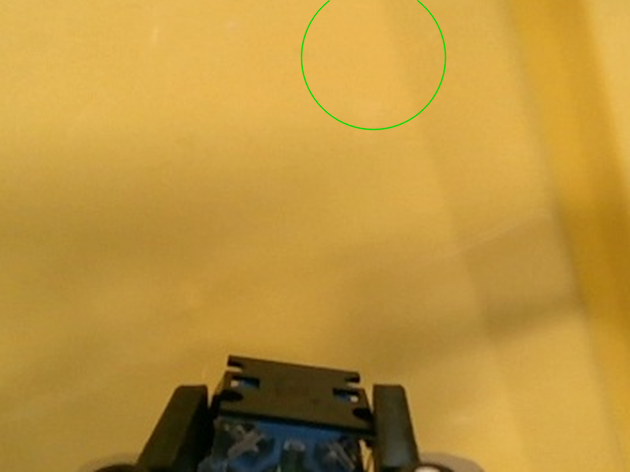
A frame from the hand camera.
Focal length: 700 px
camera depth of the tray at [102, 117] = 18.1 cm
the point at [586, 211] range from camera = 19.7 cm
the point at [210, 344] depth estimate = 20.9 cm
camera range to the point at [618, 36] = 16.0 cm
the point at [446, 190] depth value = 19.8 cm
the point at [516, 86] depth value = 18.9 cm
